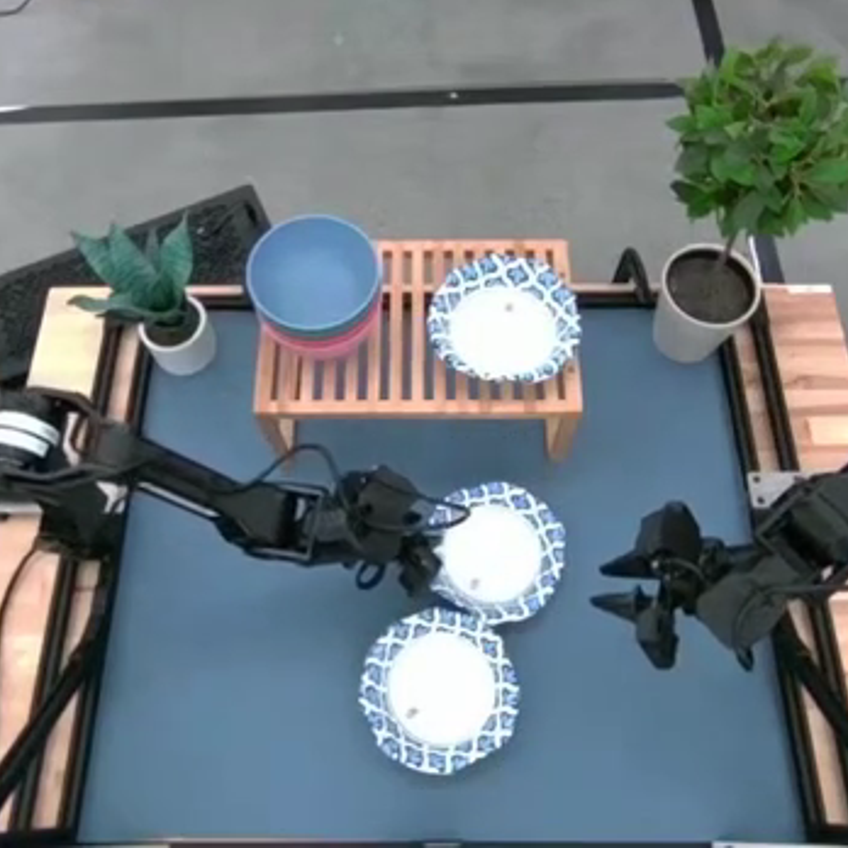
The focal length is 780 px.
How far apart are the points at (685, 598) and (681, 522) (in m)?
0.074
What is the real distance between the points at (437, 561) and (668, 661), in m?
0.272
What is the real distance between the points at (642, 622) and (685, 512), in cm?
15.1
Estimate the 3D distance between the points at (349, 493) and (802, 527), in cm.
51.0
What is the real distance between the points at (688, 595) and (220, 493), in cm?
46.8
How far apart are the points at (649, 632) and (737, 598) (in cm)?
9.7
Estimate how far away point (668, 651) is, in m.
0.723
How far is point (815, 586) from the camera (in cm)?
67.3
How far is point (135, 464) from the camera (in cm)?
69.4
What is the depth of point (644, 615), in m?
0.734
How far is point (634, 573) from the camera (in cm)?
84.6
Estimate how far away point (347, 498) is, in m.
0.966
